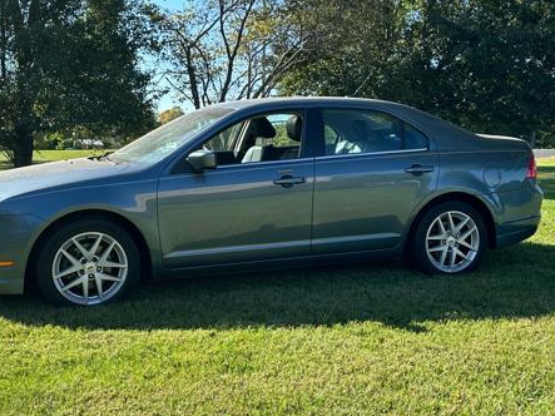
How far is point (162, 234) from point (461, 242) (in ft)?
8.78

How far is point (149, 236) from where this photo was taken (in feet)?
15.1

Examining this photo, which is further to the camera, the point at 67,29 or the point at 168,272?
the point at 67,29

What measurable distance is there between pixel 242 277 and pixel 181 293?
2.31 ft

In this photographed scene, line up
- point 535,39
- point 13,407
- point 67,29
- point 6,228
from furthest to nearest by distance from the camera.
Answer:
1. point 535,39
2. point 67,29
3. point 6,228
4. point 13,407

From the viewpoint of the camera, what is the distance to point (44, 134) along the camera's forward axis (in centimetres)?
1716

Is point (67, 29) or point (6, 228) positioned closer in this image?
point (6, 228)

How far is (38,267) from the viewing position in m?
4.37

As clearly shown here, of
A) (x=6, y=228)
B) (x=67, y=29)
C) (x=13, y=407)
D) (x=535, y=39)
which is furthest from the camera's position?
(x=535, y=39)

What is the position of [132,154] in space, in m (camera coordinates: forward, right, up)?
(5.23, -1.25, 0.46)

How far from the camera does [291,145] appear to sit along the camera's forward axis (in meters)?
5.20

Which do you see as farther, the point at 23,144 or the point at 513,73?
the point at 513,73

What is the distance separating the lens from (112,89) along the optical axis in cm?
1643

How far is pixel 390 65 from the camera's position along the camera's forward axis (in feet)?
77.9

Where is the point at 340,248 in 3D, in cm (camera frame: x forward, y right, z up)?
(521, 52, -34)

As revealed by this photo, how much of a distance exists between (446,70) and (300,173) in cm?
2193

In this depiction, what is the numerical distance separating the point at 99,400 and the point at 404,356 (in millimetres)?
1724

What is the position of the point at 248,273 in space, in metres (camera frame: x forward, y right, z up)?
(5.56, -0.26, -0.59)

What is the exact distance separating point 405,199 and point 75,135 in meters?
15.0

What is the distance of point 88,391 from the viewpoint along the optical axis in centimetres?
313

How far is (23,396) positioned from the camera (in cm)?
306

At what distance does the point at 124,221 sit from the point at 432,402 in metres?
2.59

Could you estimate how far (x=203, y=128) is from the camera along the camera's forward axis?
498cm
